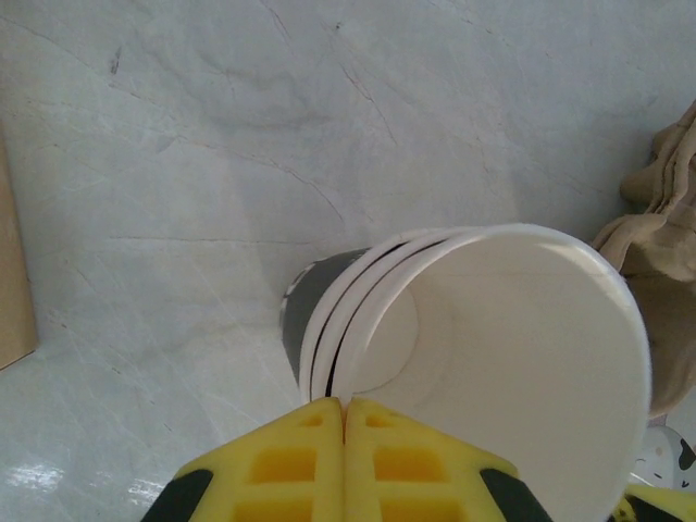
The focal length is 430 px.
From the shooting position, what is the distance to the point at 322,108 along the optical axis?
23.0 centimetres

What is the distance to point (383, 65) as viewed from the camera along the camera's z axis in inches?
9.41

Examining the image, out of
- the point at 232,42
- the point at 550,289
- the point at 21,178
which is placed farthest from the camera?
the point at 232,42

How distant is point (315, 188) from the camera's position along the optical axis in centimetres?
23.2

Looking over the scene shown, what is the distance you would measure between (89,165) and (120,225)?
3.1 cm

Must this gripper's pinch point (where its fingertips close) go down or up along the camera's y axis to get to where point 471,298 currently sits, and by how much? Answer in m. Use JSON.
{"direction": "up", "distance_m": 0.021}

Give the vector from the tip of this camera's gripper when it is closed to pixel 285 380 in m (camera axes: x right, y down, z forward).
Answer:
(-0.032, 0.029, 0.141)

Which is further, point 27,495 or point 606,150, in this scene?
point 606,150

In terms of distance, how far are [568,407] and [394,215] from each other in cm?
14.3

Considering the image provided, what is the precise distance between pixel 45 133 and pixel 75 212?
3.8 centimetres

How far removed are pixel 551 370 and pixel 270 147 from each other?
16.6 cm

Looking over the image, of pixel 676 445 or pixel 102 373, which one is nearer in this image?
pixel 102 373

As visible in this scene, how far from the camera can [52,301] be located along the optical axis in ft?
0.652

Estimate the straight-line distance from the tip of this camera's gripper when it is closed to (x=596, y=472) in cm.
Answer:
7.5

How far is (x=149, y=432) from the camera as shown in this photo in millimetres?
215

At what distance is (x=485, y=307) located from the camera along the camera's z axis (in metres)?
0.157

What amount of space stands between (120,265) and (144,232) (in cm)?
2.0

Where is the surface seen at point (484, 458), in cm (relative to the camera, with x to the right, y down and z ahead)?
(2.2, 3.0, 6.6)

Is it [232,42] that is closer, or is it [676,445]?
[232,42]

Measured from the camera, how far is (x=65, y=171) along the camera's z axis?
197mm

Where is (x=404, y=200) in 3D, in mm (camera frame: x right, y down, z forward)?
(36, -36, 248)

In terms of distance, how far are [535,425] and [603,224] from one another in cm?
21.2

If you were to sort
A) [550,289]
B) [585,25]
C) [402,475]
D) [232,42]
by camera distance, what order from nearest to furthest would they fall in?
[402,475] < [550,289] < [232,42] < [585,25]

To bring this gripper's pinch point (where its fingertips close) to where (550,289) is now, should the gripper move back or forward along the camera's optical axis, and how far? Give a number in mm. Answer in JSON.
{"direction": "forward", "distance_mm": 33}

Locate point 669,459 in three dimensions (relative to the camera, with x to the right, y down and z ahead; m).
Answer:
(0.224, 0.135, 0.290)

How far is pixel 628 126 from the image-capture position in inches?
11.56

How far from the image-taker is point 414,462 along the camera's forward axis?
7.1 centimetres
